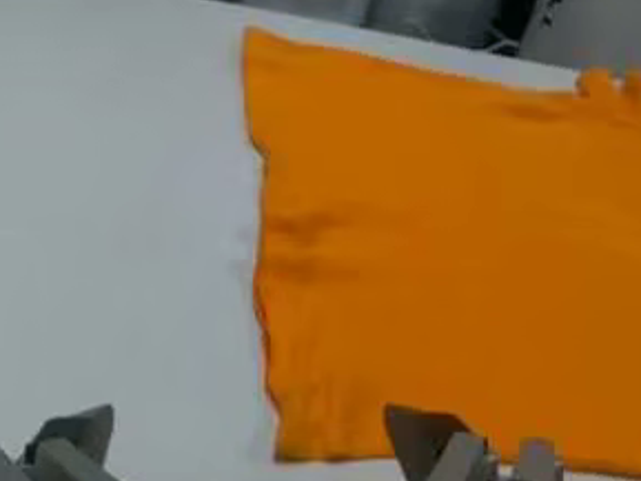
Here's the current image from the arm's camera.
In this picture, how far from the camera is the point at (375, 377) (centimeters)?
34.4

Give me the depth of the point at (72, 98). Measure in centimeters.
48.1

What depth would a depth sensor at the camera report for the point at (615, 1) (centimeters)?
221.5

